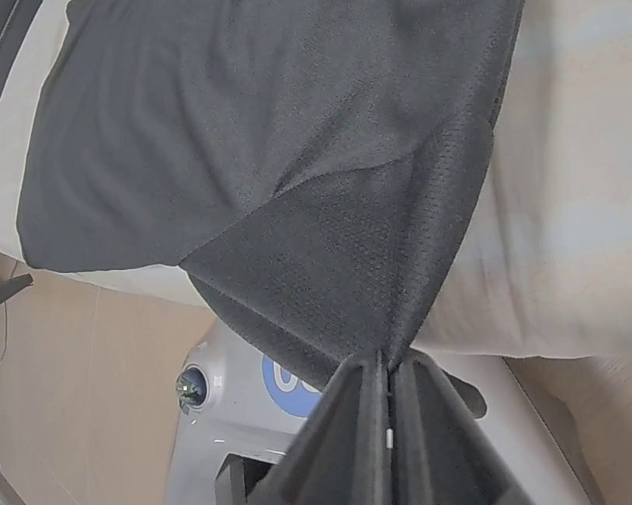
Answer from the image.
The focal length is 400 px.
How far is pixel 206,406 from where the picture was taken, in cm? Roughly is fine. 46cm
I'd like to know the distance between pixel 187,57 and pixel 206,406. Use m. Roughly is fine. 0.37m
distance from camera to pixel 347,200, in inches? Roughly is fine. 6in
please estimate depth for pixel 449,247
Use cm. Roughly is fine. 12cm
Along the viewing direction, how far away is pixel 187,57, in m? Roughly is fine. 0.26m
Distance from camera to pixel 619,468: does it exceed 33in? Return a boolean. false
